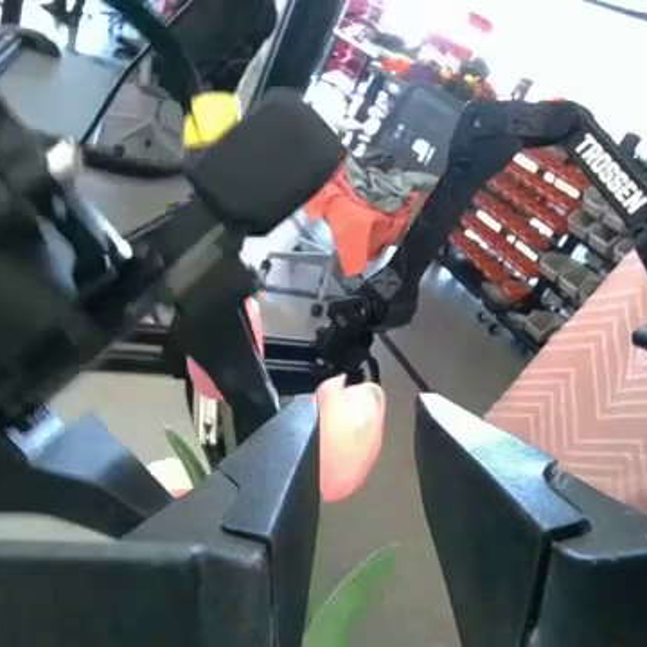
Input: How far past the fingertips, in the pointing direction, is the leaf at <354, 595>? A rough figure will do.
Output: About 9 centimeters
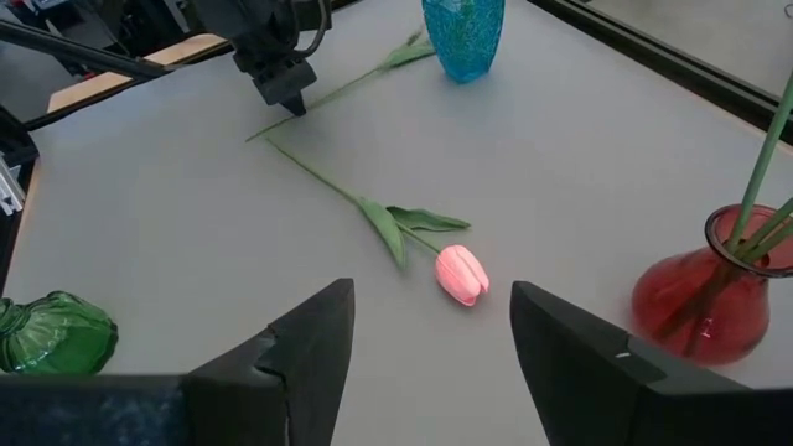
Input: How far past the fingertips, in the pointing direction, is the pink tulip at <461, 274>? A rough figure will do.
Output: About 17 centimeters
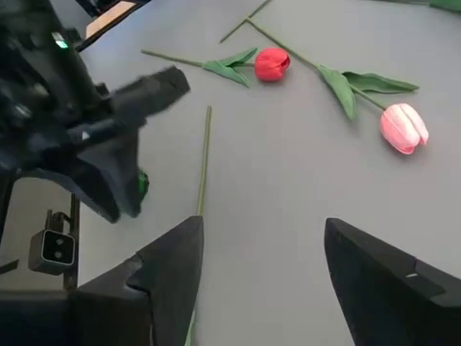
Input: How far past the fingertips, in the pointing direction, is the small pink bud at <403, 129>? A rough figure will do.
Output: About 17 centimeters
